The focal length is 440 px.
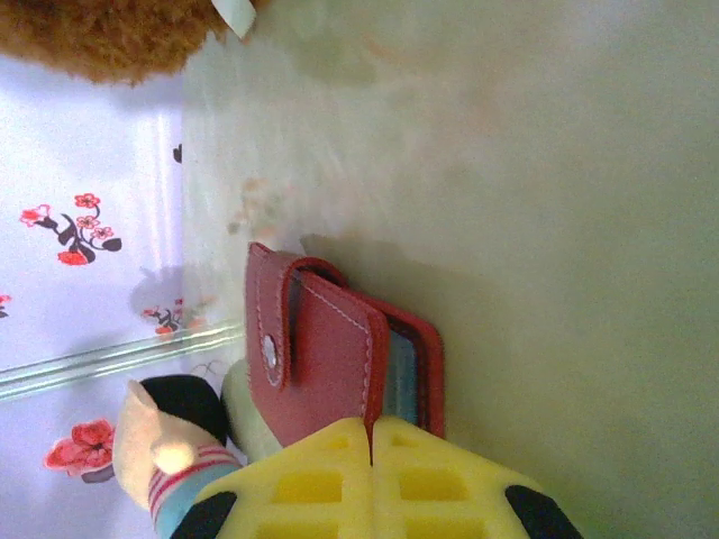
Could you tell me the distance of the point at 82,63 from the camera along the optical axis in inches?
5.78

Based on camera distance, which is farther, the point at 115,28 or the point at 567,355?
the point at 115,28

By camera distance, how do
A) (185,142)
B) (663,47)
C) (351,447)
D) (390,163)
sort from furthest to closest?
(185,142)
(390,163)
(351,447)
(663,47)

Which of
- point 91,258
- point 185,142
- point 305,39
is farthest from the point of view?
point 91,258

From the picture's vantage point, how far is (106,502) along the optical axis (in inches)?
22.97

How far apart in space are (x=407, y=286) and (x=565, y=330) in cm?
4.2

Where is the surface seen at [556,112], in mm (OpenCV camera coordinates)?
(28, -22, 62)

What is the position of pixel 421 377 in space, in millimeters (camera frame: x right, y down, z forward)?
(13, 24, 96)

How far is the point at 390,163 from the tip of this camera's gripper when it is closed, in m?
0.06

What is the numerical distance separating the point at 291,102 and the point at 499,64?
90 mm

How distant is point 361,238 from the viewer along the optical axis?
4.70 inches

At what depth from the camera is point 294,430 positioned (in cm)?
13.2

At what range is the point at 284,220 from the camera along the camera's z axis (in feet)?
0.56

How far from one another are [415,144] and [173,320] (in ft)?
2.13

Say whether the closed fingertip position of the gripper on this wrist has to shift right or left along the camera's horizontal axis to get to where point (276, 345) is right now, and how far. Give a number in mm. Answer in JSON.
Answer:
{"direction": "left", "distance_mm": 27}

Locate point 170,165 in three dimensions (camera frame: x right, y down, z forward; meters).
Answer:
(-0.177, -0.096, 0.399)

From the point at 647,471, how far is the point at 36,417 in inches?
29.91

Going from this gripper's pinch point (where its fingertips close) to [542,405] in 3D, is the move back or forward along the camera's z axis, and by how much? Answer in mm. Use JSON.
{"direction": "back", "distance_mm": 19}

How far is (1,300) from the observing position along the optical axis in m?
0.47

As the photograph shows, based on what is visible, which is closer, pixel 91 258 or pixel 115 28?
pixel 115 28

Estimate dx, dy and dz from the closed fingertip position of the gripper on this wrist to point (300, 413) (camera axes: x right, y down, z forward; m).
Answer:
(-0.020, 0.005, 0.035)

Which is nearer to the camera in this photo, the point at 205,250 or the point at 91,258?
the point at 205,250

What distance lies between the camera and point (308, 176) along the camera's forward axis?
143mm

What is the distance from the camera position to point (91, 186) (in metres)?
0.39

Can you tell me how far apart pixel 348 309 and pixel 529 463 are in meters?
0.05

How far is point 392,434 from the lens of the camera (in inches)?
3.24

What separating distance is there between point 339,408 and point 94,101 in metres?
0.33
